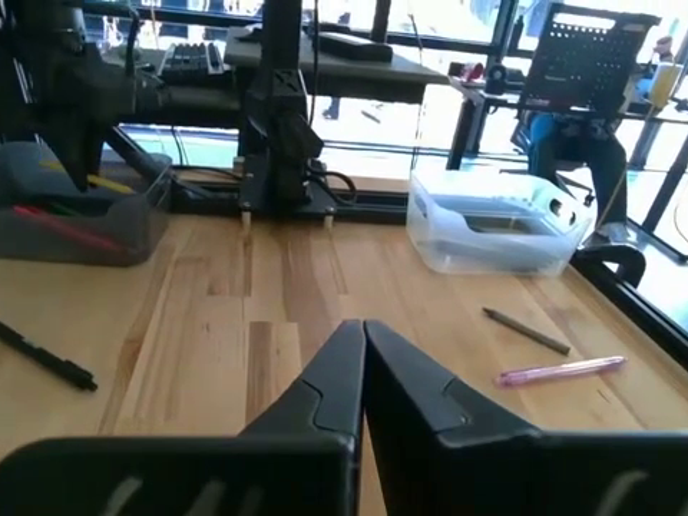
(1) Checking: how far is the point at [654, 347] from my camera right now, in cm? Reply in plain English.
Solution: The camera sees the point at [654, 347] at a depth of 48cm.
(2) Please tell me the depth of the point at [528, 313] as seen from the camera. (Unit: cm) Reply in plain English.
Solution: From where the picture was taken, the point at [528, 313] is about 50cm away.
(3) From this vantage point, how far off is the point at [609, 78], in cm? Reply in plain English.
Solution: The camera's distance to the point at [609, 78] comes out to 219cm.
(4) From the camera's point of view, is the point at [555, 27] or the point at [510, 37] farther away? Reply in plain English.
Solution: Of the point at [510, 37] and the point at [555, 27], the one farther from the camera is the point at [510, 37].
(5) Does the point at [664, 79] lie beyond 200cm of the camera? Reply YES or NO.
Solution: YES
